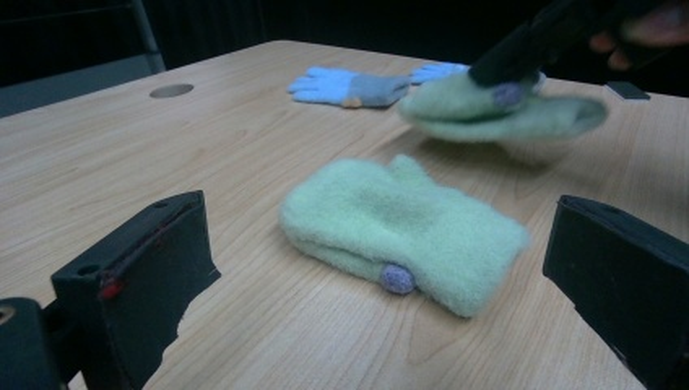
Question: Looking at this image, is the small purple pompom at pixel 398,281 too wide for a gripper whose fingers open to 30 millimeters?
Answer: No.

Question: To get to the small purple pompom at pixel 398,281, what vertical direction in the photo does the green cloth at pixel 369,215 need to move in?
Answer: down

